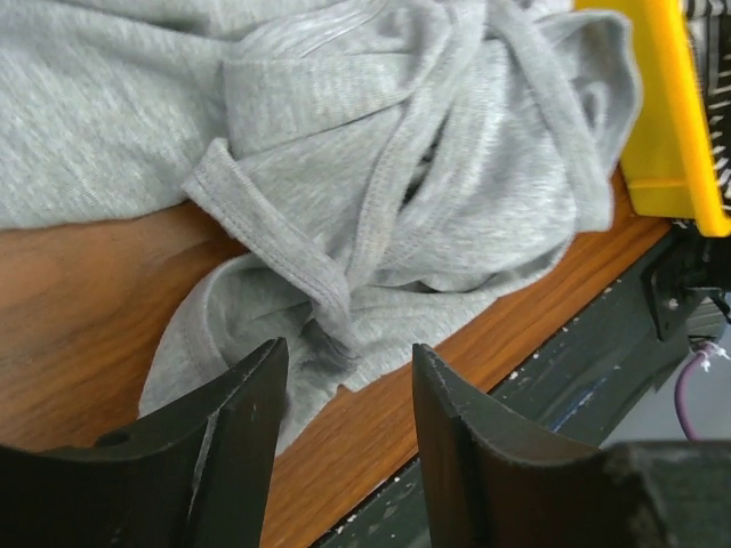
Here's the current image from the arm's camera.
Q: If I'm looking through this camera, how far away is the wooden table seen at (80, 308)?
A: From where the picture was taken, the wooden table seen at (80, 308) is about 159 millimeters away.
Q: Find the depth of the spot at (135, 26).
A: From the lens, the spot at (135, 26) is about 135 millimeters away.
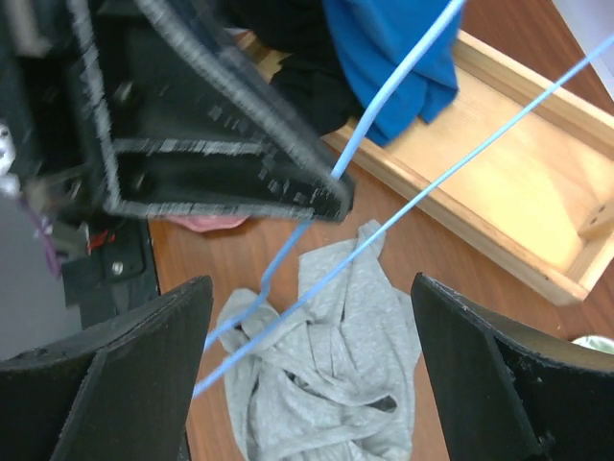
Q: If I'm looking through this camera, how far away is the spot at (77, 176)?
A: From where the picture was taken, the spot at (77, 176) is about 123 millimeters away.
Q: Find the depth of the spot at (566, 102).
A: From the lens, the spot at (566, 102) is about 497 millimeters away.
